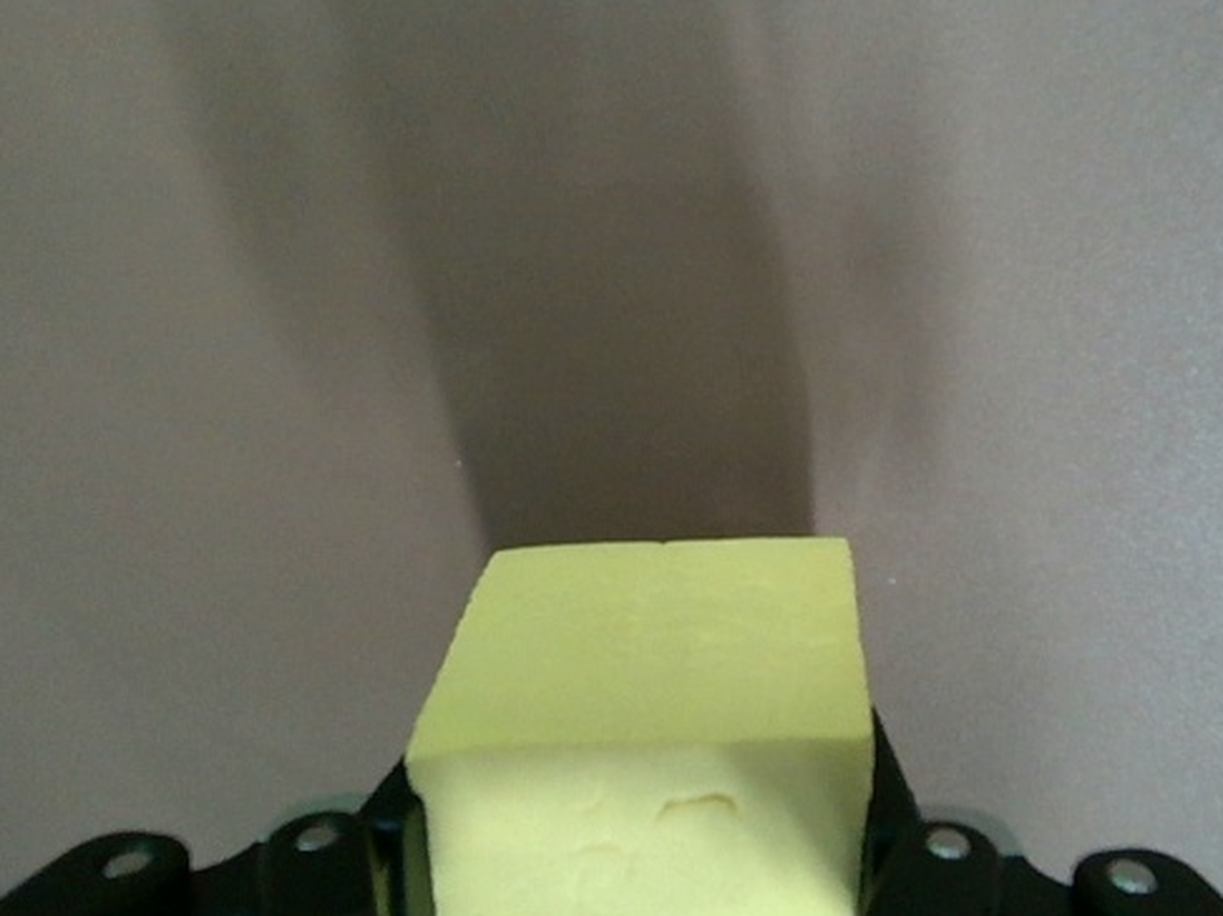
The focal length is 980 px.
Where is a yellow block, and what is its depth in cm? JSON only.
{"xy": [640, 753], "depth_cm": 11.6}
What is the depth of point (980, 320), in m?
0.178
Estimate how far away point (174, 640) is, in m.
0.253
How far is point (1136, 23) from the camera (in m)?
0.156
